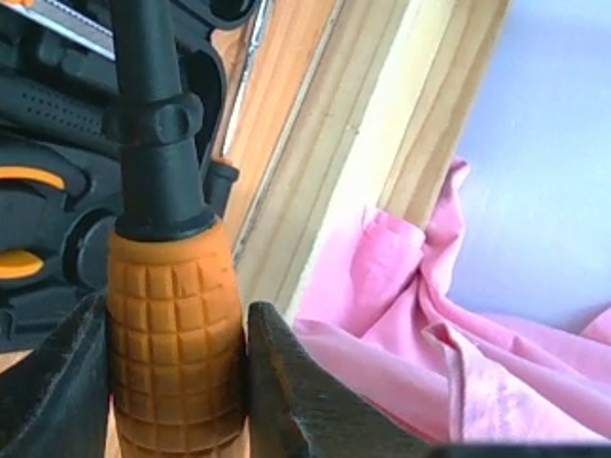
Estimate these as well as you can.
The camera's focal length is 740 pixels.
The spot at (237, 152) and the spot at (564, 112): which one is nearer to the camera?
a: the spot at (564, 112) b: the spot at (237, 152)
b
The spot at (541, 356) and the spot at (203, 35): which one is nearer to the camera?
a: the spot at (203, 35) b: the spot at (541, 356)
a
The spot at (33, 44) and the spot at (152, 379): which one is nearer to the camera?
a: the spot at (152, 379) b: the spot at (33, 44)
a
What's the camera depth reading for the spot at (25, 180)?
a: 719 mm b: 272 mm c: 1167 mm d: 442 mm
b
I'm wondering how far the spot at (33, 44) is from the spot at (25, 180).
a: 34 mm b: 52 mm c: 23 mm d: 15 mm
b
